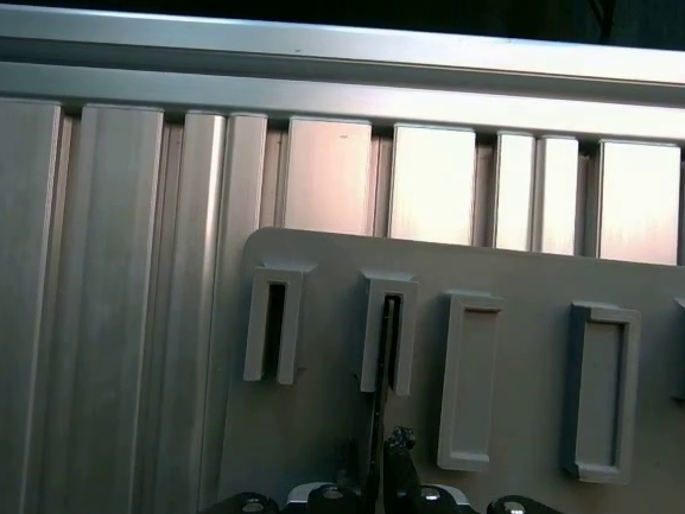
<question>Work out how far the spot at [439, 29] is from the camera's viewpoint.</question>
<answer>About 1.019 metres</answer>
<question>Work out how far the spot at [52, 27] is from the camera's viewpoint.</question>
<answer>About 0.175 metres</answer>
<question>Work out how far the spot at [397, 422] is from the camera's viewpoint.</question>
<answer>About 0.168 metres</answer>
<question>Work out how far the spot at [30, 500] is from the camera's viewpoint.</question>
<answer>About 0.170 metres</answer>
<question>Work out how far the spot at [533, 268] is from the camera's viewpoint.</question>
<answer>About 0.172 metres</answer>
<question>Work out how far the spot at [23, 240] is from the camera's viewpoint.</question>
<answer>About 0.173 metres</answer>
